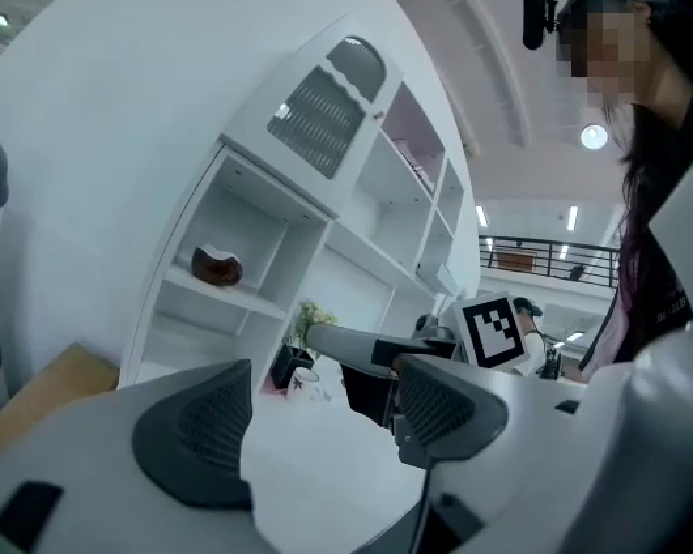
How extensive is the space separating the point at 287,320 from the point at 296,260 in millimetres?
152

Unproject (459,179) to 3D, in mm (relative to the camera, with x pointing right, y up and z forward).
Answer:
(598, 493, 901)

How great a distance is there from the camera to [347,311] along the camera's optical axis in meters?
0.865

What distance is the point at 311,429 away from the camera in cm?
43.3

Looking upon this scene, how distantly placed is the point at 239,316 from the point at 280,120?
556 mm

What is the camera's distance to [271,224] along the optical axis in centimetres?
58.0

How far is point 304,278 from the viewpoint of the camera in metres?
0.431

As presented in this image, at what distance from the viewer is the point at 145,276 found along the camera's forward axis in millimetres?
227

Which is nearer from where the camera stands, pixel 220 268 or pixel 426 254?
pixel 220 268

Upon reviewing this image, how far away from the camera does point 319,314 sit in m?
0.725

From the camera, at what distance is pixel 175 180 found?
23.3 cm

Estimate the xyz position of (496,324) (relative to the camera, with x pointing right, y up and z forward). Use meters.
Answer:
(0.127, -0.041, 0.148)

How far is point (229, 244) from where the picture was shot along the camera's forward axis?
0.511 m

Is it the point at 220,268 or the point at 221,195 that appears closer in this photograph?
the point at 220,268

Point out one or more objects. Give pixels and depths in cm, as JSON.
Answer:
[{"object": "cup", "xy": [304, 387], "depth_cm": 50.4}]

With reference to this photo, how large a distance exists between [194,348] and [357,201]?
2.636 feet

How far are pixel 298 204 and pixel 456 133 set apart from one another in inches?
73.34

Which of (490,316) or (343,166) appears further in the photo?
(343,166)
